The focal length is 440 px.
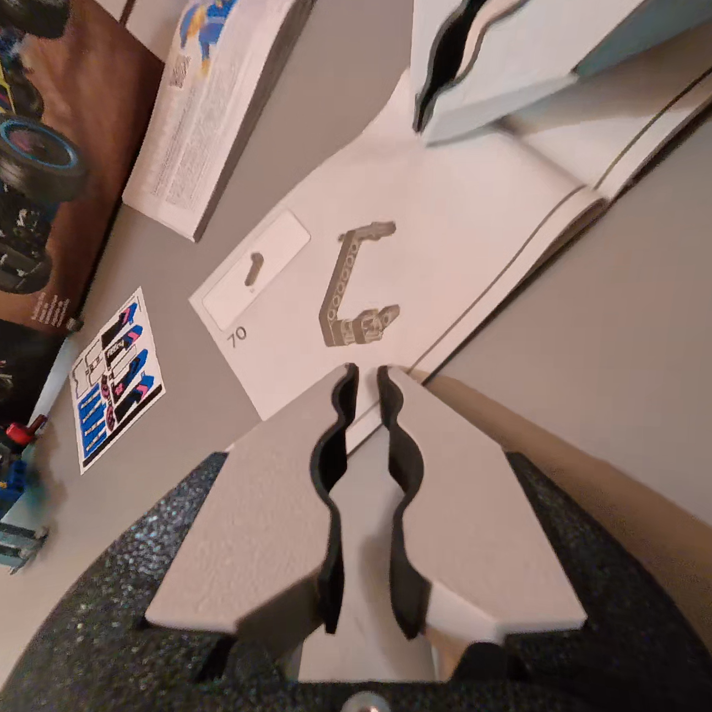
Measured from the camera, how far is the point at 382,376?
0.431 feet

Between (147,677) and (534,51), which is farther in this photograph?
(534,51)

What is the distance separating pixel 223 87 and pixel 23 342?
195 millimetres

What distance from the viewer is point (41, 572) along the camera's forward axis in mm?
254

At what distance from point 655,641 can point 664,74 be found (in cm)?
14.4

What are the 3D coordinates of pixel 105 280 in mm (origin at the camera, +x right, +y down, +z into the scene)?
(-161, -45, 304)

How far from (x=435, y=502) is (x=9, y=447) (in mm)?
330

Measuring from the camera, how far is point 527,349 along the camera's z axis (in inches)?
5.14

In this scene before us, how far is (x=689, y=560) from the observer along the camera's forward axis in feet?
0.305

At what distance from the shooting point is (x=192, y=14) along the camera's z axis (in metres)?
0.297

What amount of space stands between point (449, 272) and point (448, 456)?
78mm

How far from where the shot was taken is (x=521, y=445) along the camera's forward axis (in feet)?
0.402

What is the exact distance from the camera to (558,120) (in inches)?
5.68

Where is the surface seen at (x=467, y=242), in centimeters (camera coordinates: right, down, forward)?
(3.7, -3.5, 15.1)

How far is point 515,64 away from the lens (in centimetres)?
12.5

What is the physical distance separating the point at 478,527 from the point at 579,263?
90 mm

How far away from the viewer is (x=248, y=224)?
0.229 meters

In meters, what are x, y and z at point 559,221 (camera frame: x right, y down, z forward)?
(0.059, -0.037, 0.132)

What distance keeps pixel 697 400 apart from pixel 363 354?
100mm
